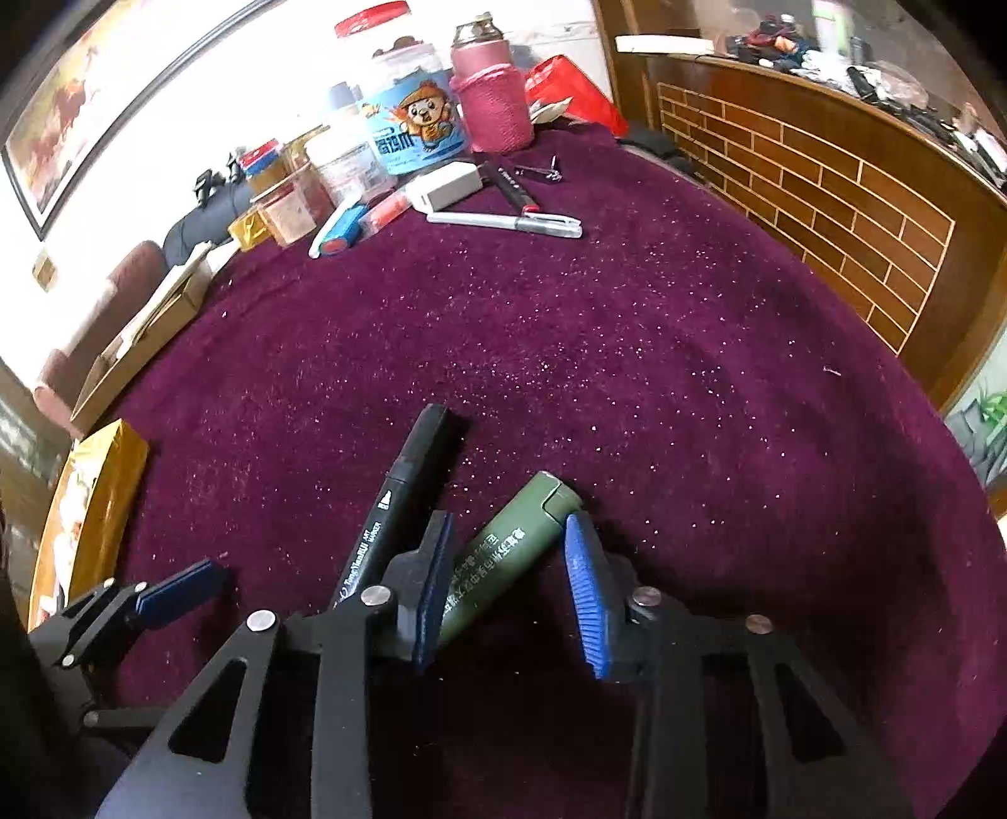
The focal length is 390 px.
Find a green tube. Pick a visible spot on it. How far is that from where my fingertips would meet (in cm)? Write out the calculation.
Where the fingertips would meet: at (509, 532), depth ≈ 12.9 cm
Green tube: at (504, 561), depth ≈ 11.5 cm
Forward = object depth − fingertip depth = 11.5 − 12.9 = -1.4 cm
Right of the fingertips ≈ -0.2 cm
Down from the fingertips ≈ 0.6 cm
Distance = √(forward² + right² + down²) = √((-1.4)² + (-0.2)² + 0.6²) = 1.5 cm
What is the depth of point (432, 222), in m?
0.294
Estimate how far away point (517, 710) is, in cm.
9.8
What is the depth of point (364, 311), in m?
0.239
